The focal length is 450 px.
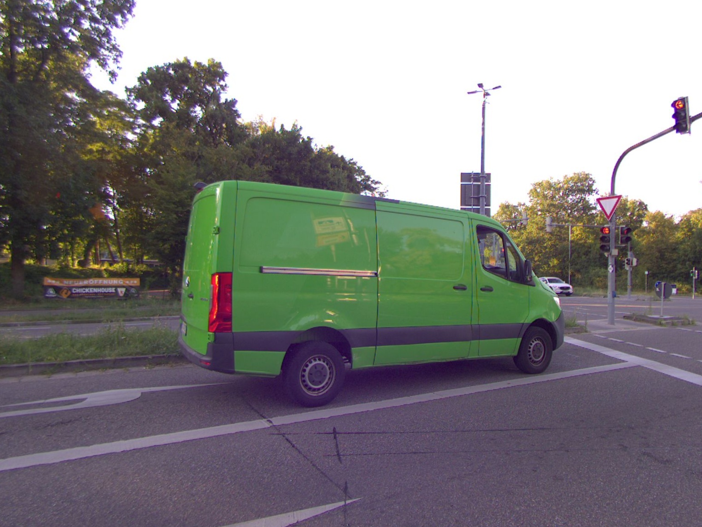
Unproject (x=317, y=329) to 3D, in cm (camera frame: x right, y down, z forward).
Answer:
(-39, 73, 522)

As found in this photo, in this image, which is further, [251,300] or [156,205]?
[156,205]

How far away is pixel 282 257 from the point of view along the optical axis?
4789 mm

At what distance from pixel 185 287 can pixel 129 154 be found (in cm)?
4347

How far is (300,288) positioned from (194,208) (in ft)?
4.63

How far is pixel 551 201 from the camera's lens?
7467 centimetres

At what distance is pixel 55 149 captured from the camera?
59.5 ft

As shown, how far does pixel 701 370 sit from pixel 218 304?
725cm

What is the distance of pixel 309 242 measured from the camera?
16.3ft

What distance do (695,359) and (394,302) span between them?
602 centimetres

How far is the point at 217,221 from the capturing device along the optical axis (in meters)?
4.50

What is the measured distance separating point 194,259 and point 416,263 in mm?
2610

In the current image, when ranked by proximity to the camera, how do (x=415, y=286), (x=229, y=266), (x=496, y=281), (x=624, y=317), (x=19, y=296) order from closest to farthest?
(x=229, y=266), (x=415, y=286), (x=496, y=281), (x=624, y=317), (x=19, y=296)

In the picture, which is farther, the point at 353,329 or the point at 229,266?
the point at 353,329

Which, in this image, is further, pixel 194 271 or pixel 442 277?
pixel 442 277

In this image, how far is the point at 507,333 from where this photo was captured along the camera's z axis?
6359 mm

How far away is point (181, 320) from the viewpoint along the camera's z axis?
216 inches

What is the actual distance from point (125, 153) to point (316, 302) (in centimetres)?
4398

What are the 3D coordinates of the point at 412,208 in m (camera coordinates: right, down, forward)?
(0.78, -0.67, 5.69)

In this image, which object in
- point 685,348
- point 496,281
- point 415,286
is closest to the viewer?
point 415,286

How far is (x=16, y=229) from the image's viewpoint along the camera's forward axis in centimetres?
1978

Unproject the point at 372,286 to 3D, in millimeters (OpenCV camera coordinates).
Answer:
(261, 267, 5343)

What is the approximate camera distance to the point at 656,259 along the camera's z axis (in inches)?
2425
